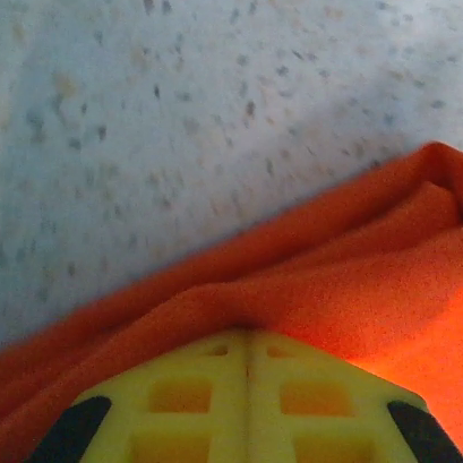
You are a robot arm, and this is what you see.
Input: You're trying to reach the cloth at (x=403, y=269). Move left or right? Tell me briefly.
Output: Going by the photo, right.
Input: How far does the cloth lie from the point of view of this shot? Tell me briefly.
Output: Roughly 92 mm.
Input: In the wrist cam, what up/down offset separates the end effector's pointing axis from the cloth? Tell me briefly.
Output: 16 mm up in the wrist view.
